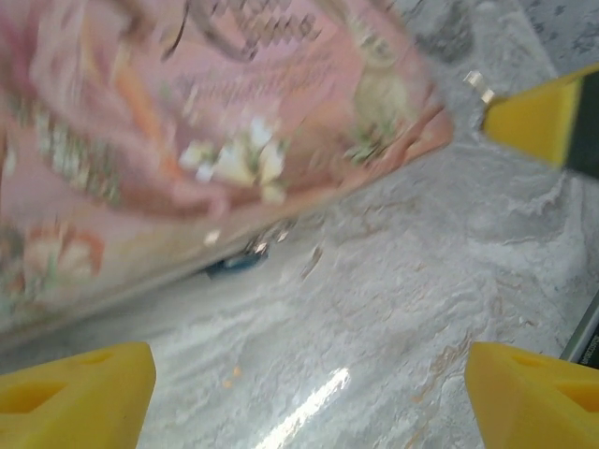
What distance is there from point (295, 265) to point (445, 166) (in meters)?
0.17

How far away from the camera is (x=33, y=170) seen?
0.10m

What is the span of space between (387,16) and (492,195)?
216 mm

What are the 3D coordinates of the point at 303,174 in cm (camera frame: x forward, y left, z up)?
(14.0, 0.0, 1.9)

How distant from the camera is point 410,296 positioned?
26.1 centimetres

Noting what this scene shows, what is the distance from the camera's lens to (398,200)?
27.9 centimetres

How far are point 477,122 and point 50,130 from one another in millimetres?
361

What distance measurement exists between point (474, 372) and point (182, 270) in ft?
0.28

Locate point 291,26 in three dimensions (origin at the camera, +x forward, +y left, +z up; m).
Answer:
(0.156, 0.005, 0.085)

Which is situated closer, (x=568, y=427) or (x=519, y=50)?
(x=568, y=427)

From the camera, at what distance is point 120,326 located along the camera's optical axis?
17.2 centimetres

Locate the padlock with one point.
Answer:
[233, 265]

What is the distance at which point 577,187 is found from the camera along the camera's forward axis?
0.42m

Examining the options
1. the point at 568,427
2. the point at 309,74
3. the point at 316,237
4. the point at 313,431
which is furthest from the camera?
the point at 316,237

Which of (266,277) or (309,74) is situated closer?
(309,74)

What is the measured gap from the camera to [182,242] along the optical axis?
0.11 m

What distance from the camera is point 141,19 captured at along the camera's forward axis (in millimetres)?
124

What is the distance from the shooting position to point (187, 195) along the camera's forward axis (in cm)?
11.7
